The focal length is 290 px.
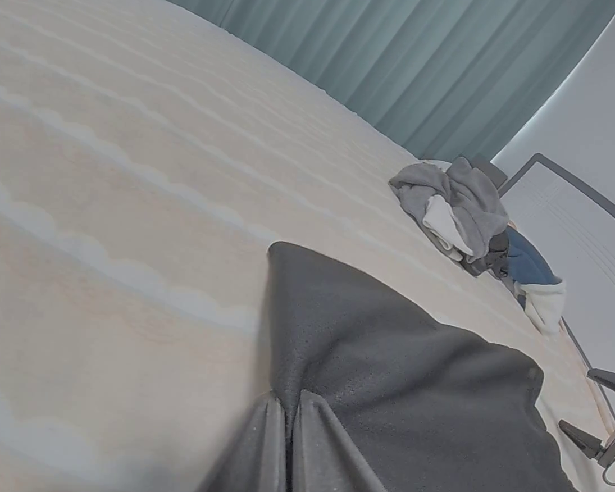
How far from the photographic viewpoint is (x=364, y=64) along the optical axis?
1.360 metres

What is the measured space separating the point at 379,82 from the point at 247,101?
1303mm

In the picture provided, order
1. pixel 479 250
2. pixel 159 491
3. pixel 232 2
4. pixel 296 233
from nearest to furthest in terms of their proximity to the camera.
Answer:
pixel 159 491, pixel 296 233, pixel 479 250, pixel 232 2

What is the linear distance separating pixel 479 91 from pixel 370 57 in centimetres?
64.2

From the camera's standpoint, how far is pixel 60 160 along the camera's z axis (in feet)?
0.418

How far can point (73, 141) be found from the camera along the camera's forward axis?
0.466 feet

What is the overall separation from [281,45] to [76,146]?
60.28 inches

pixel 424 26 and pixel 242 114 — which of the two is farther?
pixel 424 26

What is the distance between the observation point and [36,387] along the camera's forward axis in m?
0.063

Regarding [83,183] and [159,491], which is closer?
[159,491]

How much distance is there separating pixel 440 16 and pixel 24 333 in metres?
1.799

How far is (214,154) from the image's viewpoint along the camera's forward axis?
0.231 meters

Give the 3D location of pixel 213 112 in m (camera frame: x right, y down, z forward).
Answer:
(-0.101, -0.147, 0.292)

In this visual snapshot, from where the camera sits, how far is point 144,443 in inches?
2.93

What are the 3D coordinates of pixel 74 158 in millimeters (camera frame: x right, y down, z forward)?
(-134, -51, 135)

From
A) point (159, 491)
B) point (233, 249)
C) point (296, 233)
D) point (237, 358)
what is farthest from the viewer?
point (296, 233)

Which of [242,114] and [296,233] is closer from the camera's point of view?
[296,233]

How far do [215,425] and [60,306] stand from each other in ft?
0.241

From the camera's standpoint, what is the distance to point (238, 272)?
0.157 m

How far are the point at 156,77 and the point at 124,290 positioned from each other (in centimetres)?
28.4

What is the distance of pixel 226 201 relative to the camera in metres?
0.195

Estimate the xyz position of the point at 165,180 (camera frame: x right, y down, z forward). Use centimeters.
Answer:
(-9.0, -4.3, 17.1)

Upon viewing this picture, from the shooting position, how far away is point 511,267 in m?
0.595
